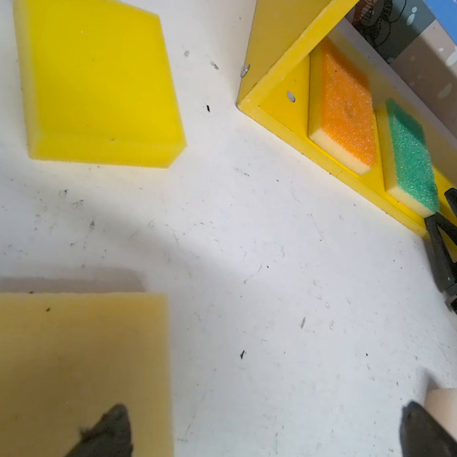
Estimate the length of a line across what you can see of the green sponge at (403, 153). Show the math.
Physical size ≈ 12.6 cm
Endpoints: (391, 98), (416, 213)
Size in the image = √((416 − 391)² + (213 − 98)²) = 118 px
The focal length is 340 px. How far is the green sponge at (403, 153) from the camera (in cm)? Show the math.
Depth = focal length × physical size / size in the image = 340 × 12.6 / 118 = 36.3 cm
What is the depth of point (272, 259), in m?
0.233
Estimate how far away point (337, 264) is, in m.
0.276
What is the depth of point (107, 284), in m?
0.162
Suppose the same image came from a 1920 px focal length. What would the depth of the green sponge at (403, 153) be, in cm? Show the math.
Depth = focal length × physical size / size in the image = 1920 × 12.6 / 118 = 205.0 cm
